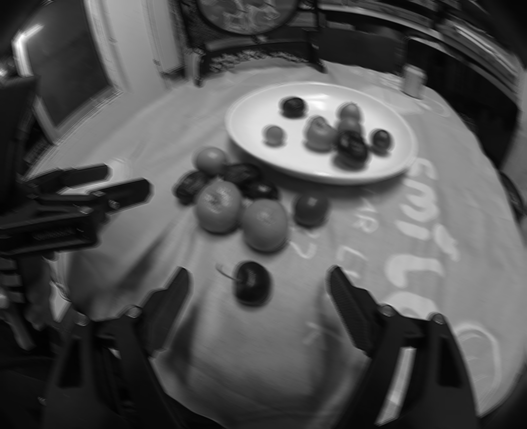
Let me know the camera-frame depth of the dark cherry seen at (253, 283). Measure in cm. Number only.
12.7

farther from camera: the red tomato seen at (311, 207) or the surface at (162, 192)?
surface at (162, 192)

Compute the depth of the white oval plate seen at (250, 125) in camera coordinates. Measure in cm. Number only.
26.6

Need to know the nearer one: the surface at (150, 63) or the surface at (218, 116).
surface at (218, 116)

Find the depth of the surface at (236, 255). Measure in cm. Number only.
16.6

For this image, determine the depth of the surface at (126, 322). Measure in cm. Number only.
6.0

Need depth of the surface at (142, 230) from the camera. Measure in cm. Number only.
18.9

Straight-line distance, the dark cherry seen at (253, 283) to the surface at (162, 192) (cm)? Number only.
16.1

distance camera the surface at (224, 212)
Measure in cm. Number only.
16.2

